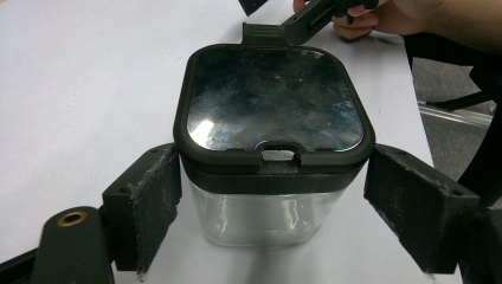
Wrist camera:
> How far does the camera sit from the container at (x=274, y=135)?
7.7 centimetres
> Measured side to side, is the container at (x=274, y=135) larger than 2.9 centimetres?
yes
